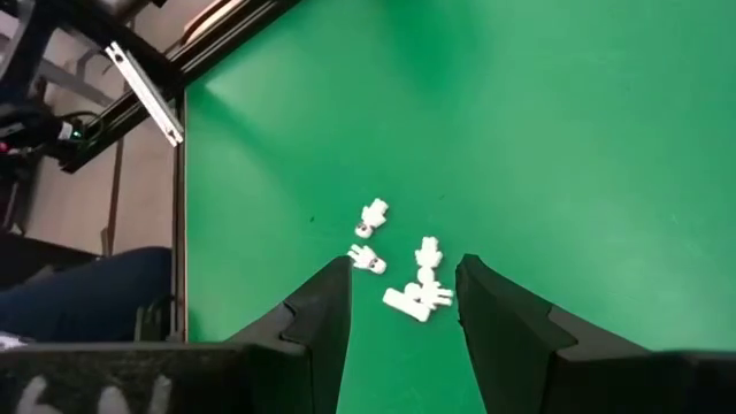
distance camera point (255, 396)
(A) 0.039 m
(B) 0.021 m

A

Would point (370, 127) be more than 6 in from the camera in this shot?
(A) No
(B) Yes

B

